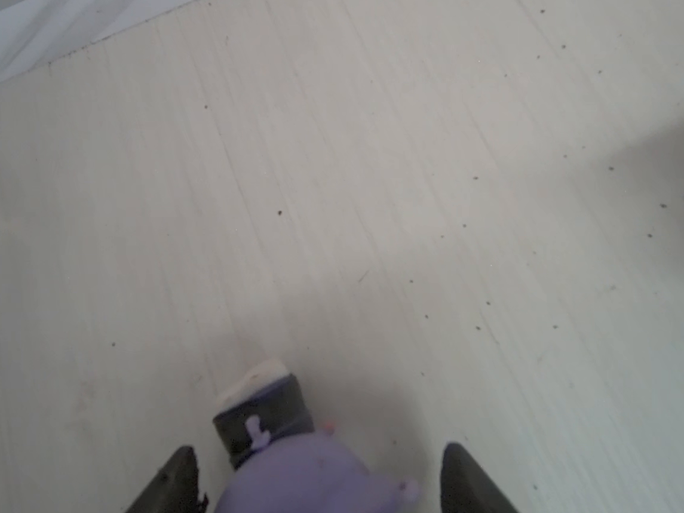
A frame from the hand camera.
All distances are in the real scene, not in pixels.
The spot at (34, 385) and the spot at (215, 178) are 3.1 inches apart.
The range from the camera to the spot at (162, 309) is 4.7 inches.
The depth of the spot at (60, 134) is 5.3 inches.
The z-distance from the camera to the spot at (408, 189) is 4.9 inches.
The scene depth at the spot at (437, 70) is 5.3 inches.
